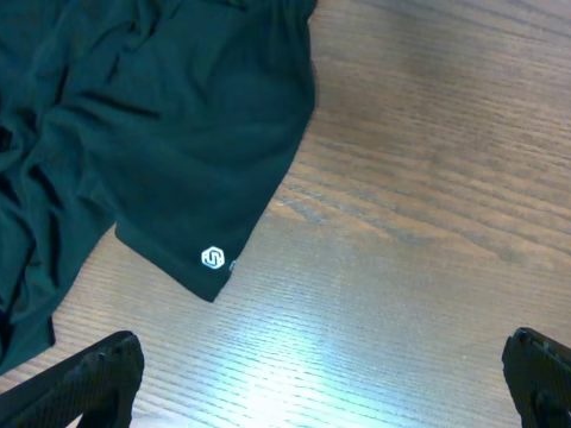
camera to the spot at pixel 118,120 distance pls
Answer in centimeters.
32.9
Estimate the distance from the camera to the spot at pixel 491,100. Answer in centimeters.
30.9
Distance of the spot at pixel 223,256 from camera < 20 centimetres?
no
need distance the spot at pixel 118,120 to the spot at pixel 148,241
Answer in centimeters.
10.2
